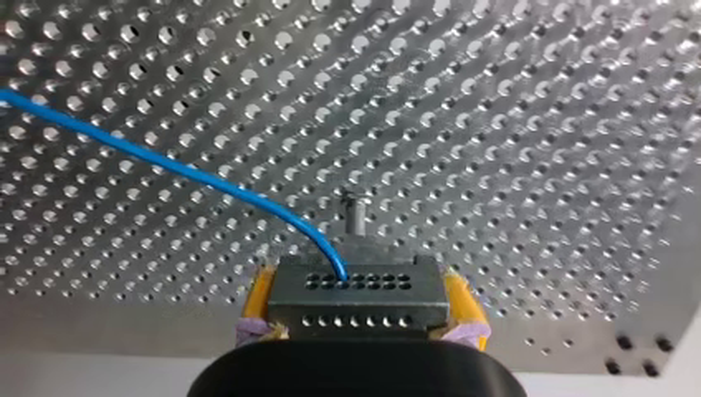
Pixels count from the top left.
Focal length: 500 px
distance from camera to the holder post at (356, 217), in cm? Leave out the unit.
29.6
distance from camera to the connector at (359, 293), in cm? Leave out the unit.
11.5
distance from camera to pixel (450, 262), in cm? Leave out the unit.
34.1
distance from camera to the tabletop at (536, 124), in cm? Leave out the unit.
28.4
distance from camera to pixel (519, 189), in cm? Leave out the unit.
30.7
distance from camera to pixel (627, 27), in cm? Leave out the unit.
25.2
